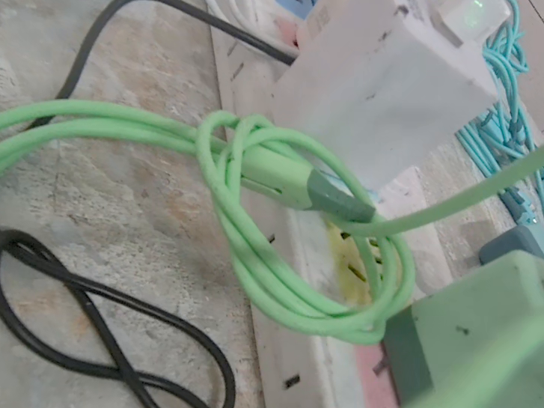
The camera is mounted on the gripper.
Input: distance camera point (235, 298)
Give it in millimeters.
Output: Point (235, 298) sits about 160 millimeters away.
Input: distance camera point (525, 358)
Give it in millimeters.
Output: Point (525, 358) sits about 113 millimeters away.
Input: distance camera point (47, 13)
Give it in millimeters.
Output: Point (47, 13) sits about 178 millimeters away.
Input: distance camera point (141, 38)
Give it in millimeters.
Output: Point (141, 38) sits about 200 millimeters away.
